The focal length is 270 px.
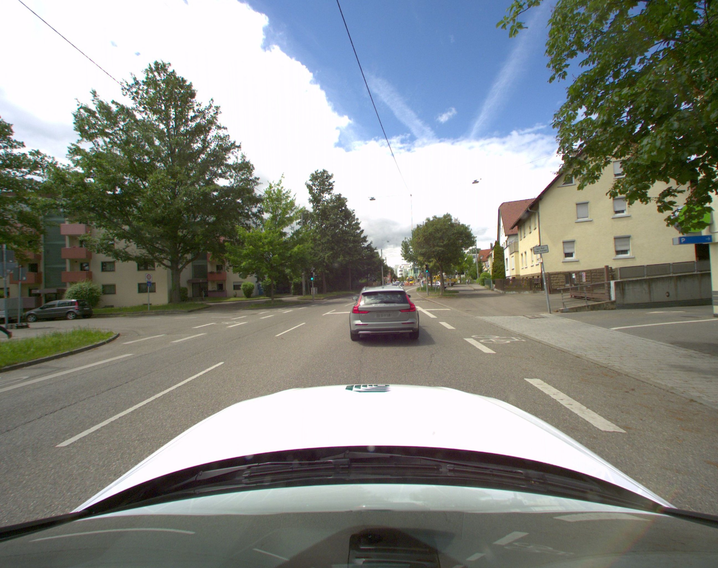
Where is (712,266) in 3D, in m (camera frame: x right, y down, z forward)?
(12.19, -0.53, 9.39)

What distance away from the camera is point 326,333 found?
883cm

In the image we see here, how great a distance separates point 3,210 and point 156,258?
12926 mm

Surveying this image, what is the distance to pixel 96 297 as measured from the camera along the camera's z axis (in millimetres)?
29650

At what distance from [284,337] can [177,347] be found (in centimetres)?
302

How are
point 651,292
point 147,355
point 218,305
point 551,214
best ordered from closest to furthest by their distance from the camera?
point 147,355
point 651,292
point 551,214
point 218,305

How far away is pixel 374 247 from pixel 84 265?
40.4 meters

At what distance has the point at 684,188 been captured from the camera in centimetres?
516

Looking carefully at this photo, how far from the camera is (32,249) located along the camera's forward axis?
2532 centimetres

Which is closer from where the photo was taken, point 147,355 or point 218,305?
point 147,355

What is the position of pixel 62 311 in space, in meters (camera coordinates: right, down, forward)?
(-22.23, 2.11, 19.80)

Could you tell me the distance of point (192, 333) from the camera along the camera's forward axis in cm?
1052

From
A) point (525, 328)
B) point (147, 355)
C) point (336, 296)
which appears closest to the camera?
point (147, 355)

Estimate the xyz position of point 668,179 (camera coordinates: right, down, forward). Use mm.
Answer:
(4450, -1488, 3929)

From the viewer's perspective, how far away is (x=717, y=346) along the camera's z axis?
572 centimetres

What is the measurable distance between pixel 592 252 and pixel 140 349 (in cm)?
2808

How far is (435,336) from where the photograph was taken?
24.9 ft

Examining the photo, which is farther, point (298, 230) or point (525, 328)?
point (298, 230)

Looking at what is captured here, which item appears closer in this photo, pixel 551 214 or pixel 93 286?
pixel 551 214

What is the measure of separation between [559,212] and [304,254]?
22.0 m

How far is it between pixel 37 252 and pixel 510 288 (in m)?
44.7

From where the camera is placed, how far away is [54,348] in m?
7.58

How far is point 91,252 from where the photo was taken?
105 ft
